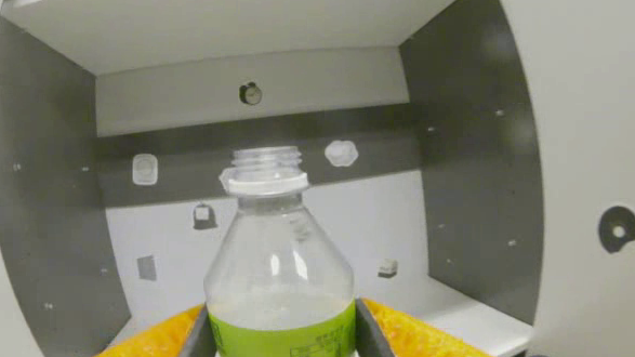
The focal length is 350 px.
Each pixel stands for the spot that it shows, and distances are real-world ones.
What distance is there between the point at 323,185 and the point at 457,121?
0.666 feet

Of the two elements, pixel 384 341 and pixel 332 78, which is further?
pixel 332 78

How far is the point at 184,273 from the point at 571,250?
461mm

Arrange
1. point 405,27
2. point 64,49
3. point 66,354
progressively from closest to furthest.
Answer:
point 66,354, point 64,49, point 405,27

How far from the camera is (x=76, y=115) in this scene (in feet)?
1.166

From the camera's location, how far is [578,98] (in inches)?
7.99

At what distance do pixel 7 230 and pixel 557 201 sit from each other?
1.482 feet

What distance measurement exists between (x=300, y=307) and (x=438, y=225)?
404mm

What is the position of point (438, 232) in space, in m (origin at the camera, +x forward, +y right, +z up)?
(0.475, 0.176, -0.090)

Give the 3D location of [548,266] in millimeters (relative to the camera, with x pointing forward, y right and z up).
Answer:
(256, 212, -95)

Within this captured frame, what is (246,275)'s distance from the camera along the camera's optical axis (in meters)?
0.120

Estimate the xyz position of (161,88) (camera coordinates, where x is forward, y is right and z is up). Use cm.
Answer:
(43.8, -22.0, 14.3)

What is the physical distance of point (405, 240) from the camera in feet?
1.655

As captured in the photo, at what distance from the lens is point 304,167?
1.555 ft

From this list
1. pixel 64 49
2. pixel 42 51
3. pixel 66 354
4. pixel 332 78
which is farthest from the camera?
pixel 332 78

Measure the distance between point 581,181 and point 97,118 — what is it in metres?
0.572

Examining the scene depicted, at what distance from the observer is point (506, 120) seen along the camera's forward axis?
0.991 feet

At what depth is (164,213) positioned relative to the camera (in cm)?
44.0

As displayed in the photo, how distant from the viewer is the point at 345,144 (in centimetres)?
48.4

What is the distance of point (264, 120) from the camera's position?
46.4 centimetres

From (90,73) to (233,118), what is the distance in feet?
0.758

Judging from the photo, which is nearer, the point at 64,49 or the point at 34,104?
the point at 34,104

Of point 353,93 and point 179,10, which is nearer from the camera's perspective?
point 179,10
